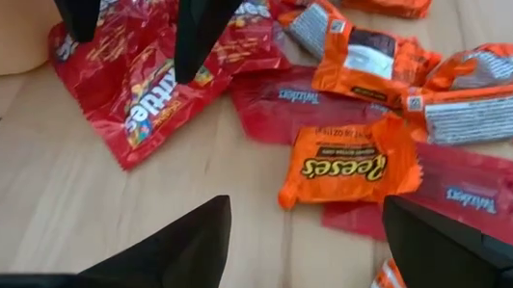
Operator: To push the red candy packet at (x=478, y=187) away from the gripper, which side of it should your hand go on, right or left, as seen from the camera?
Robot: left
Operator: If a laser pointer's dot moved from the red candy packet at (x=478, y=187) to the orange packet at (x=354, y=162) on a screen displaying this picture, would it travel right or left?
Robot: left
